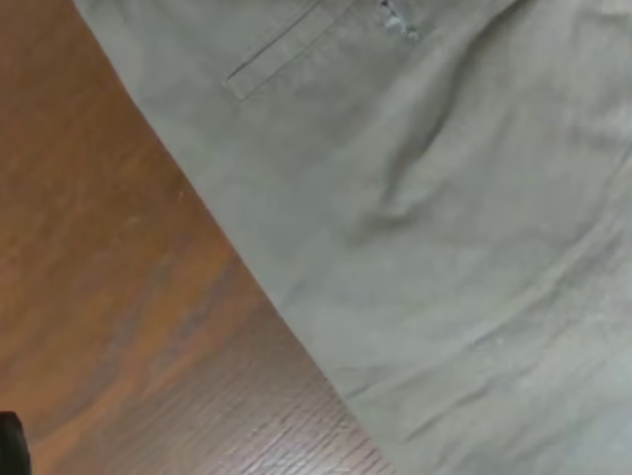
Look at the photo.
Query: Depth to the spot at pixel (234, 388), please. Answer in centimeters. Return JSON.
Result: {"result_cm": 29.3}
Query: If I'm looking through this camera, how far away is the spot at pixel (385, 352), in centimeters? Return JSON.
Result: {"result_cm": 26.9}
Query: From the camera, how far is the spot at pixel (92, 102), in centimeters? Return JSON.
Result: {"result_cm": 28.7}
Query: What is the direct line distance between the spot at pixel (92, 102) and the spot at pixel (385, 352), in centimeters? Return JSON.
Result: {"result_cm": 16.7}
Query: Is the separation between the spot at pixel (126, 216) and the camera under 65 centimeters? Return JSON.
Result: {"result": true}
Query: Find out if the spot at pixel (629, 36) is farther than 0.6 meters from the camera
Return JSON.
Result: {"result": false}
